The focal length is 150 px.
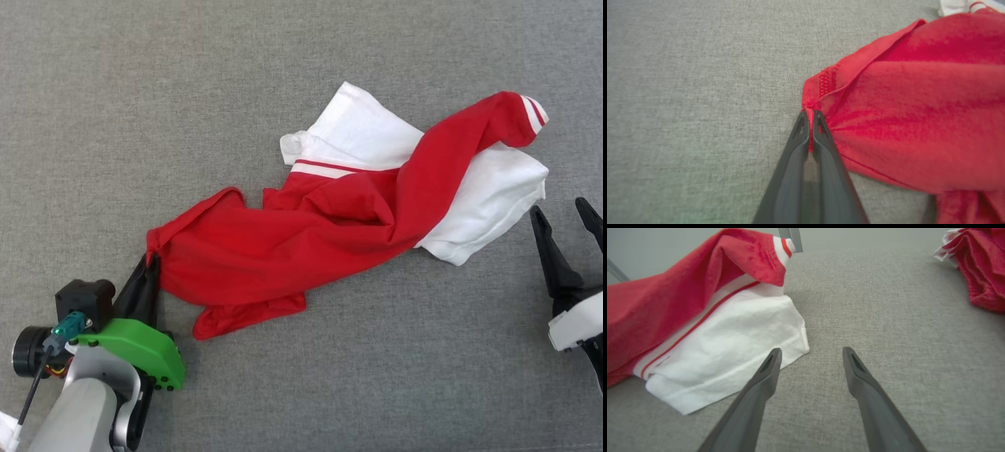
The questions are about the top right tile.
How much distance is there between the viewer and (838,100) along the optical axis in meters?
0.088

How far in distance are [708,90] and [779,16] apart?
0.079m

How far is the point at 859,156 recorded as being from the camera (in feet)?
0.269

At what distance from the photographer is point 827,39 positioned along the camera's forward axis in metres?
0.114

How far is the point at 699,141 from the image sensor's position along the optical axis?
0.077 m

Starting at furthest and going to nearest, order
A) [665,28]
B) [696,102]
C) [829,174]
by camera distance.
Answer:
[665,28] > [696,102] > [829,174]

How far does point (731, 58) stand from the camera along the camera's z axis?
0.100 meters

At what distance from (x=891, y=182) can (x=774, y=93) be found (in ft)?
0.266

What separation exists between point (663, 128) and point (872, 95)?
118mm

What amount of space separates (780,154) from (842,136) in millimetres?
35

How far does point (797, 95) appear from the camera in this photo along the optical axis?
9.3cm

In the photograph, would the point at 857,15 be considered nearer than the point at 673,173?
No

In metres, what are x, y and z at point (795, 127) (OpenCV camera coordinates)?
(-0.006, 0.012, 0.083)

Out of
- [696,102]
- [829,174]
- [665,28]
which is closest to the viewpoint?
[829,174]

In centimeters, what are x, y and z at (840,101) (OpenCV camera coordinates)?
(2.0, -0.3, 8.9)

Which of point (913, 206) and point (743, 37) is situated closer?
point (913, 206)

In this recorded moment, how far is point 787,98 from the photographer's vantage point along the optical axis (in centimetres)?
9.1

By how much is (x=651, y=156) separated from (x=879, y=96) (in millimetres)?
127

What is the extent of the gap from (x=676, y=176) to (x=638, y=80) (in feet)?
0.222

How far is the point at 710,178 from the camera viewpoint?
7.1cm

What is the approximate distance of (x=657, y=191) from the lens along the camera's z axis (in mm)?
67

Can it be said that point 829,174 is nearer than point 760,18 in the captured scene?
Yes

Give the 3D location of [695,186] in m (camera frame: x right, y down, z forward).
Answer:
(-0.053, 0.039, 0.069)
